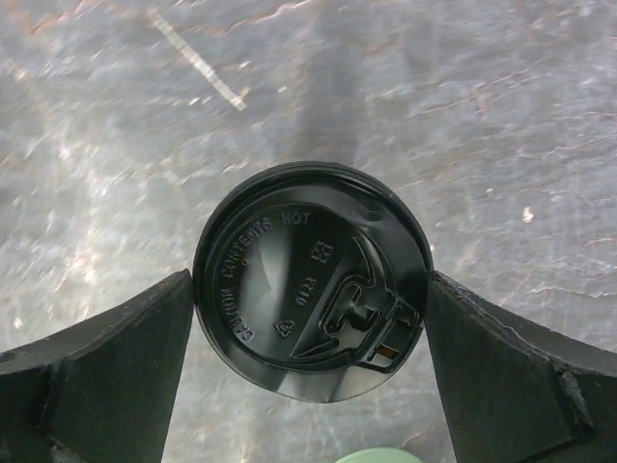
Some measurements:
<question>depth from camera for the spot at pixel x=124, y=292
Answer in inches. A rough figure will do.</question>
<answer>10in</answer>
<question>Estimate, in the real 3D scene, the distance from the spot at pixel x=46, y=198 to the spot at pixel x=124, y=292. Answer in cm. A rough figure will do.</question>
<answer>7cm</answer>
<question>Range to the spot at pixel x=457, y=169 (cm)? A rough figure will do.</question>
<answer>27cm</answer>
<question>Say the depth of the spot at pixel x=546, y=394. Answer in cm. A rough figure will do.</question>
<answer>7cm</answer>
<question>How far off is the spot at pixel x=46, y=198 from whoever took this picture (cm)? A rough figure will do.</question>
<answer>24cm</answer>
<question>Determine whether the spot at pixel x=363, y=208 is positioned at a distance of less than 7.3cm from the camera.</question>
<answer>No</answer>
